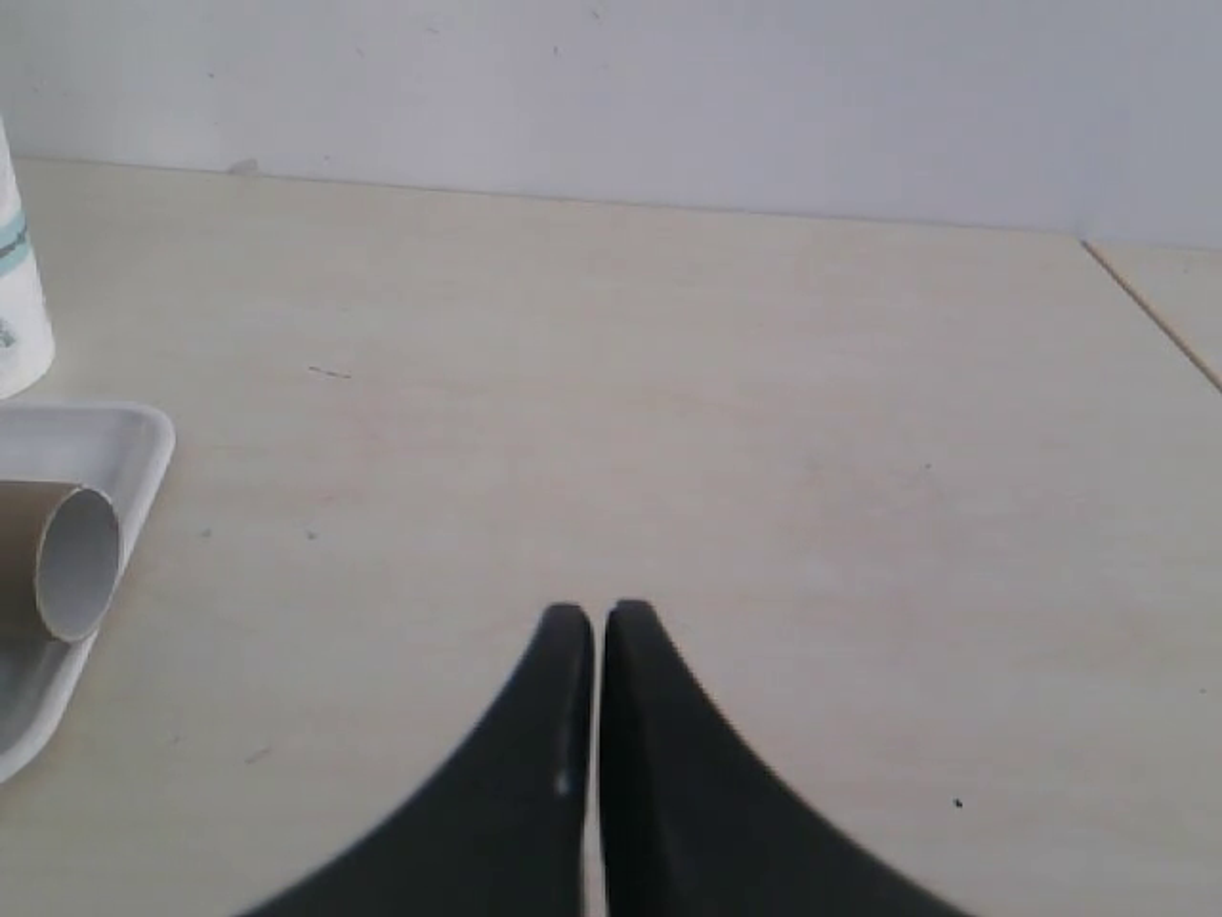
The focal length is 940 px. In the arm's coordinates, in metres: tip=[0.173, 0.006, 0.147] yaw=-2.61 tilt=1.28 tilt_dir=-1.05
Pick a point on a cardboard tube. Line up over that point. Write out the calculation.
Cardboard tube: at (62, 539)
Going straight down, the gripper lands: below the picture
Offset right in the picture ≈ -0.170 m
Offset up in the picture ≈ 0.147 m
Picture right, in the arm's axes = (cos(yaw), sin(yaw)) = (cos(-2.61), sin(-2.61)) = (-0.862, -0.507)
Picture up, in the arm's axes = (-sin(yaw), cos(yaw)) = (0.507, -0.862)
Move = offset right × picture right + offset up × picture up = -0.170 × (-0.862, -0.507) + 0.147 × (0.507, -0.862) = (0.221, -0.041) m
New position = tip + move = (0.173, 0.006) + (0.221, -0.041) = (0.394, -0.035) m
Distance to move = √(0.221² + (-0.041)²) = 0.225 m
Lined up before moving (within 0.02 m)? 0.225 ≥ 0.02, so no
